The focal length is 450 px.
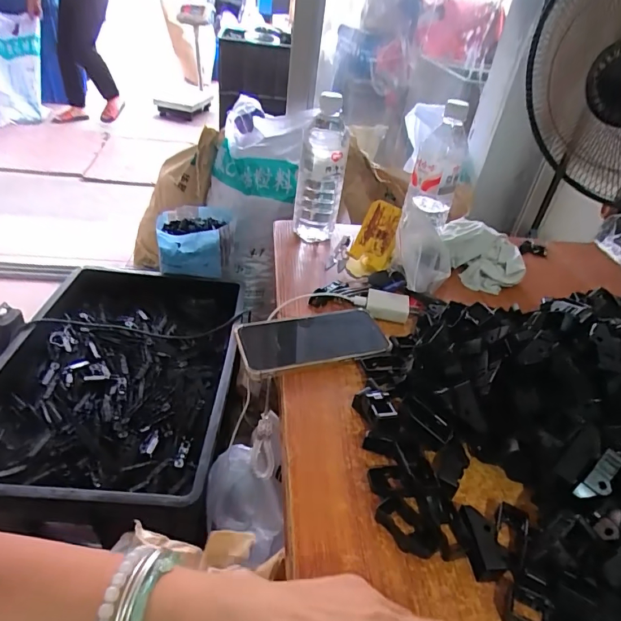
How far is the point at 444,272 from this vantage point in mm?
575

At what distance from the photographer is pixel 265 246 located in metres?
1.195

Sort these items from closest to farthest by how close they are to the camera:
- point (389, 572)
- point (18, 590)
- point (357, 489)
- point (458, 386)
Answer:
point (18, 590), point (389, 572), point (357, 489), point (458, 386)

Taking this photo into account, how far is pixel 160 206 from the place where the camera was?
4.743ft

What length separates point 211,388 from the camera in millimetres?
876

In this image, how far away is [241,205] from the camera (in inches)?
48.48

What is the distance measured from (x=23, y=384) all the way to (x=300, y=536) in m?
0.707

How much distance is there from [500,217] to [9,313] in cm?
161.9

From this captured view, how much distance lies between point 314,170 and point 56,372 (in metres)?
0.641

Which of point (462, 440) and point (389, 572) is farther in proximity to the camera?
point (462, 440)

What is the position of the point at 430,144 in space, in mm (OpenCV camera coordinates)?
(166, -229, 616)

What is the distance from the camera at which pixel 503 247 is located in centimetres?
65.9

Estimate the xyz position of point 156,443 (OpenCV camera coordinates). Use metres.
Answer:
(-0.266, 0.230, 0.771)

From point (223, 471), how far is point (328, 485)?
46.9 centimetres

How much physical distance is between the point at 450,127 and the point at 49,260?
1.521 metres

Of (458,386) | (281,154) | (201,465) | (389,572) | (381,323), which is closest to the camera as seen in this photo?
(389,572)

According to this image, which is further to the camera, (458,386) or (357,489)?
(458,386)

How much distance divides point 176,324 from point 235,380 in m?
0.235

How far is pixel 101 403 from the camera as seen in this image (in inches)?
31.83

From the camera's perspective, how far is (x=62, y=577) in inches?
9.88

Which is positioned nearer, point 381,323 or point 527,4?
point 381,323

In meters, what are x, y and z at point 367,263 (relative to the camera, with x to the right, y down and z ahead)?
(0.082, -0.068, 0.640)

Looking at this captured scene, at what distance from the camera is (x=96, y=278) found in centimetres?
111.0
